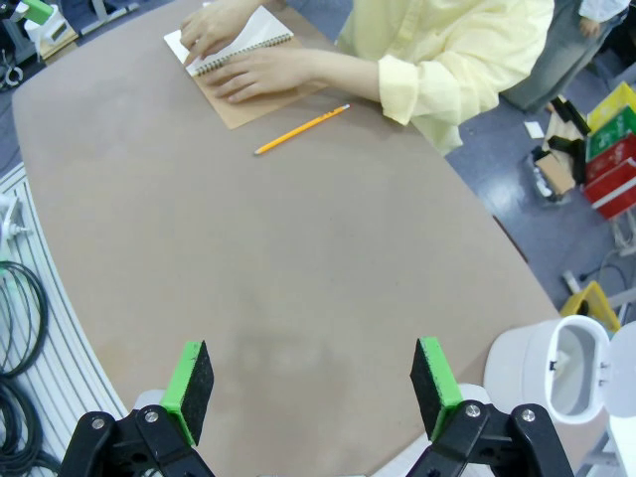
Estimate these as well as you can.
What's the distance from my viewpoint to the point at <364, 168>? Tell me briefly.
20.8 in or so.
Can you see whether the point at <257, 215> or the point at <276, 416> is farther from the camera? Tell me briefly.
The point at <257, 215> is further.
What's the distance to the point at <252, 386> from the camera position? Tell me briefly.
Its depth is about 16.3 in.
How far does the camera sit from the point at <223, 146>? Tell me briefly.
That's 20.0 in.
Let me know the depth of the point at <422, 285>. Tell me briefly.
Maybe 19.1 in.
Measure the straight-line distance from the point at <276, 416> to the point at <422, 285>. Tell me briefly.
Close to 10.2 in.
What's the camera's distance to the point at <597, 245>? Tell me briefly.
Depth: 66.4 in.
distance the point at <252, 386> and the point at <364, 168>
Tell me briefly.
13.5 in
